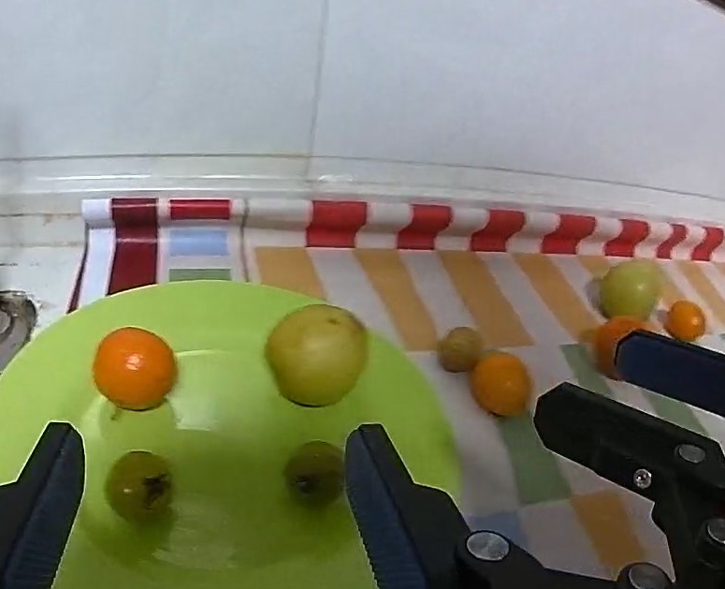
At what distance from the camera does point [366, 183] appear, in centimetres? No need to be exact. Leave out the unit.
42
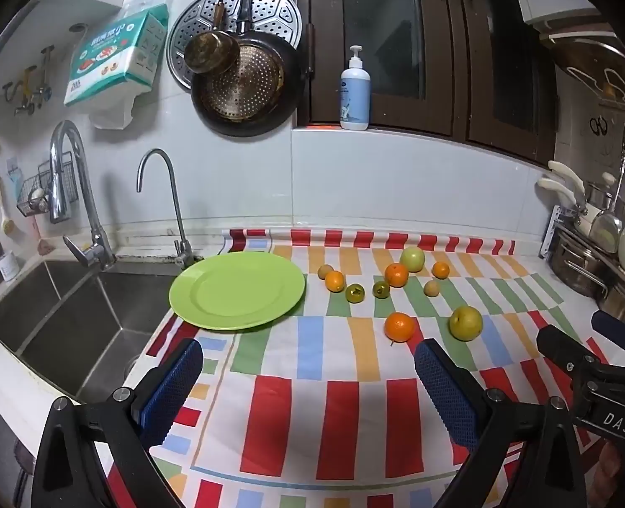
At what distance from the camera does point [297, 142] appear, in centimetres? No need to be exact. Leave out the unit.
48
